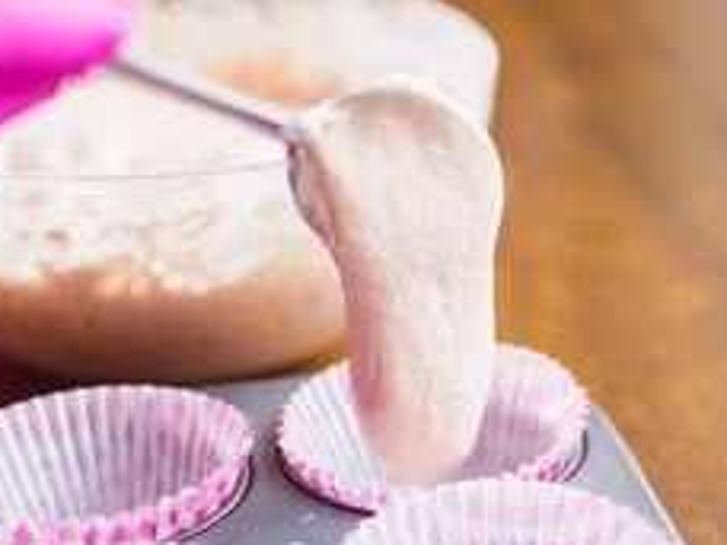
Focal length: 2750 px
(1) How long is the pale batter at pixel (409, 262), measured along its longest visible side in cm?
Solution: 8.6 cm
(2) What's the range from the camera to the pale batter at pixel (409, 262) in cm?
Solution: 58.9 cm
